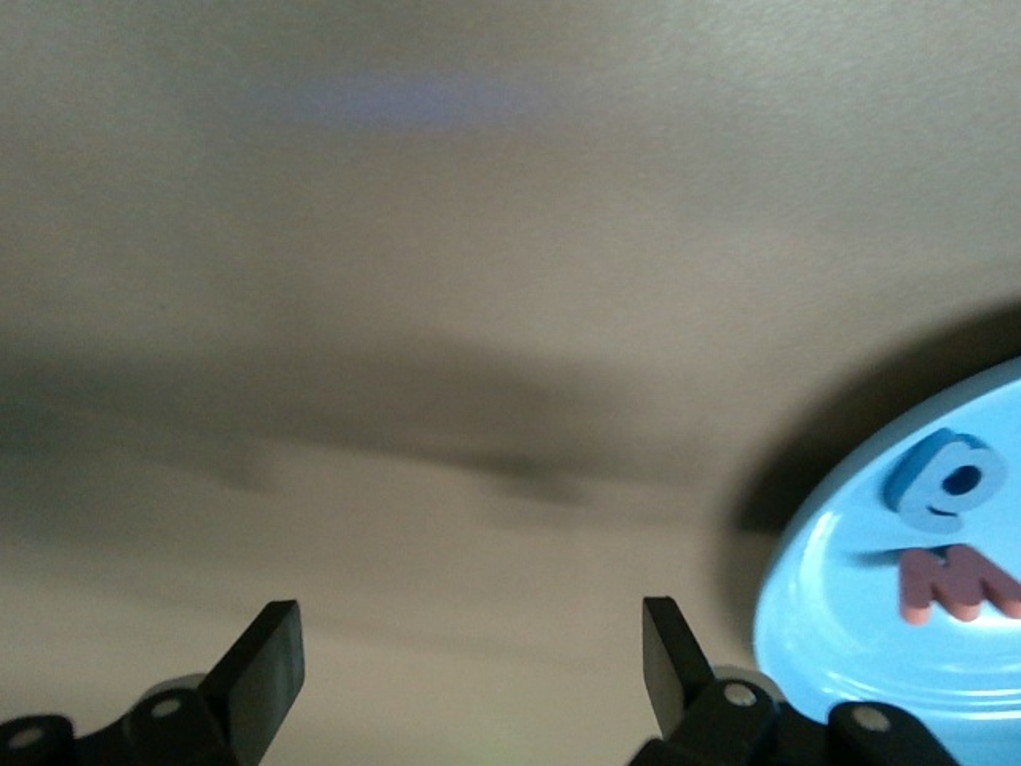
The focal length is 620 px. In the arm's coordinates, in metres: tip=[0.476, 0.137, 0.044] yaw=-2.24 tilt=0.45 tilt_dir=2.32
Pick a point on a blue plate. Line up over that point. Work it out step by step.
Blue plate: at (867, 615)
Going straight down, the gripper lands at: (490, 489)
Offset right in the image ~ 0.135 m
Offset up in the image ~ -0.049 m
Image right, in the arm's axes = (cos(yaw), sin(yaw)) = (cos(-2.24), sin(-2.24)) = (-0.620, -0.784)
Image up, in the arm's axes = (-sin(yaw), cos(yaw)) = (0.784, -0.620)
Move = offset right * image right + offset up * image up = 0.135 * (-0.620, -0.784) + (-0.049) * (0.784, -0.620) = (-0.122, -0.075) m
Target = tip + move = (0.476, 0.137) + (-0.122, -0.075) = (0.354, 0.062) m
Length of the move = sqrt((-0.122)**2 + (-0.075)**2) = 0.143 m
Lined up before moving (within 0.02 m)? 0.143 >= 0.02, so no
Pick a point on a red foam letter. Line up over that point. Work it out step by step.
Red foam letter: at (969, 578)
Going straight down, the gripper lands at: (490, 489)
Offset right in the image ~ 0.151 m
Offset up in the image ~ -0.016 m
Image right, in the arm's axes = (cos(yaw), sin(yaw)) = (cos(-2.24), sin(-2.24)) = (-0.620, -0.784)
Image up, in the arm's axes = (-sin(yaw), cos(yaw)) = (0.784, -0.620)
Move = offset right * image right + offset up * image up = 0.151 * (-0.620, -0.784) + (-0.016) * (0.784, -0.620) = (-0.106, -0.108) m
Target = tip + move = (0.476, 0.137) + (-0.106, -0.108) = (0.370, 0.029) m
Length of the move = sqrt((-0.106)**2 + (-0.108)**2) = 0.151 m
Lined up before moving (within 0.02 m)? 0.151 >= 0.02, so no
